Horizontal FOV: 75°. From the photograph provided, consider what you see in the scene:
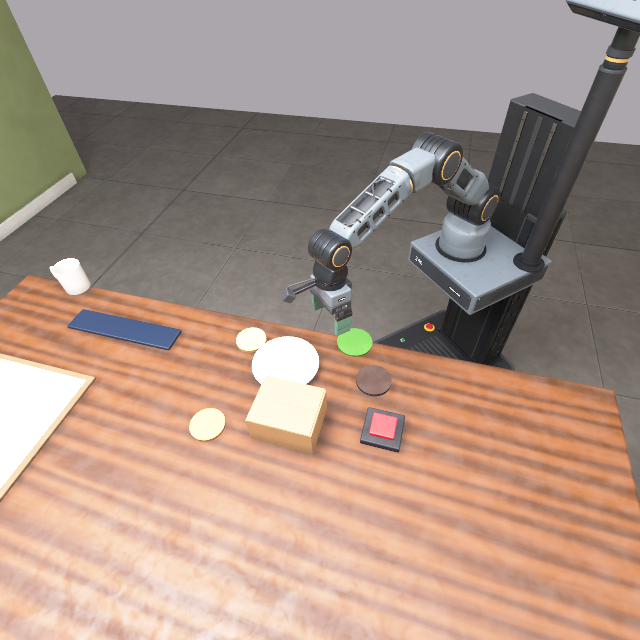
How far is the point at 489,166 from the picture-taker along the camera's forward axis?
3.451 m

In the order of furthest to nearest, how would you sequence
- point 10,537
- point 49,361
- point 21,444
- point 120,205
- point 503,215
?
point 120,205 > point 503,215 > point 49,361 > point 21,444 > point 10,537

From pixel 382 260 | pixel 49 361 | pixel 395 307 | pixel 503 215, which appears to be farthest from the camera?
pixel 382 260

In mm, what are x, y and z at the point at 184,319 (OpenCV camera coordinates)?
(-428, -2, 1316)

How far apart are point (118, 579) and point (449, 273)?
1.110 m

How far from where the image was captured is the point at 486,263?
1274 mm

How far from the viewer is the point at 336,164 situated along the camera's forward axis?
355.1 centimetres

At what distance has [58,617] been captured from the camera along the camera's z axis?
0.793 m

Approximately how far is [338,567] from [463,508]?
0.297 metres

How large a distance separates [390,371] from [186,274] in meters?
1.854

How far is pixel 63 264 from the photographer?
4.567ft

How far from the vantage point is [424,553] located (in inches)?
33.42

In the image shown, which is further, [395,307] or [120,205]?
[120,205]

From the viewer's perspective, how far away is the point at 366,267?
8.615 ft

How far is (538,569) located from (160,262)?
2555 millimetres

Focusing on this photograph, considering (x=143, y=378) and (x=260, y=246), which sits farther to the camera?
(x=260, y=246)

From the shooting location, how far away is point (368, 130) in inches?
157.10

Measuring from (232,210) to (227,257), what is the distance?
55.9 centimetres

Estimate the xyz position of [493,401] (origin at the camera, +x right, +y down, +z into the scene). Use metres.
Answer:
(0.451, 0.212, 1.083)

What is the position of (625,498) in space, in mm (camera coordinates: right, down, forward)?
(668, 390, 910)

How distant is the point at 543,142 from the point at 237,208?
2368 mm

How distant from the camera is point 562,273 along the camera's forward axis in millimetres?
2534

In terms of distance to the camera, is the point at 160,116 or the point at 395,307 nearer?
the point at 395,307
